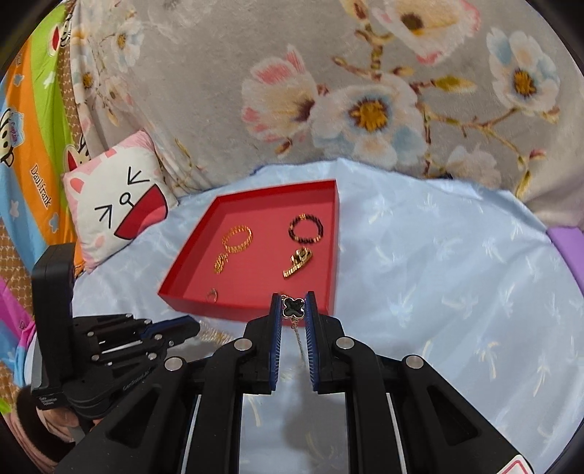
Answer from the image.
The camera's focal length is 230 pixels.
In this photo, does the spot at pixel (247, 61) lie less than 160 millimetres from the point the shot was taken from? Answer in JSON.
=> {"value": false}
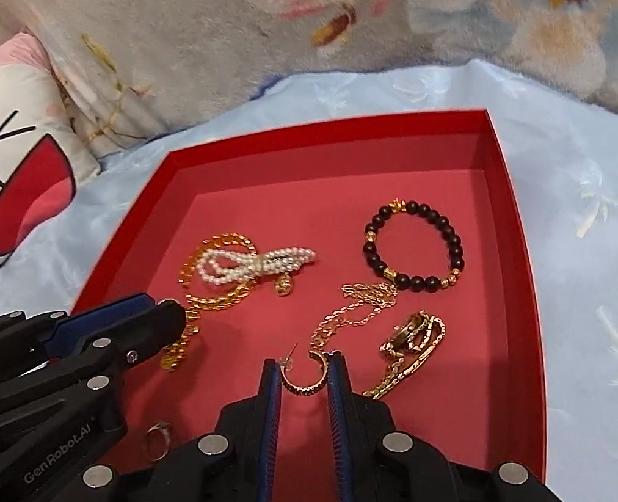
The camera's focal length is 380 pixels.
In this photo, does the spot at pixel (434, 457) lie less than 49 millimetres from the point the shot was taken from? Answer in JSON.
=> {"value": false}
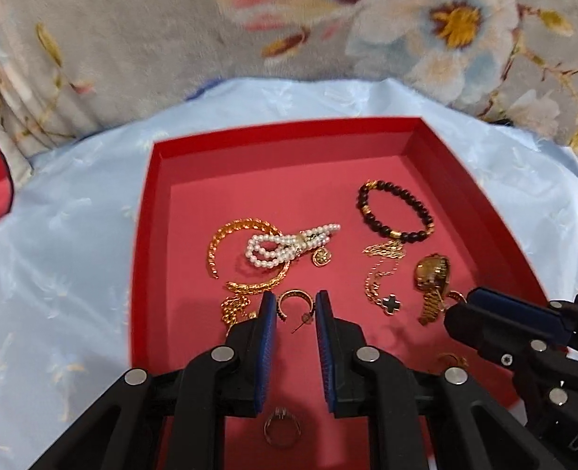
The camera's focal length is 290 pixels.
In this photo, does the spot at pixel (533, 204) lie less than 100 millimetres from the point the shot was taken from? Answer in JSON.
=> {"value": false}
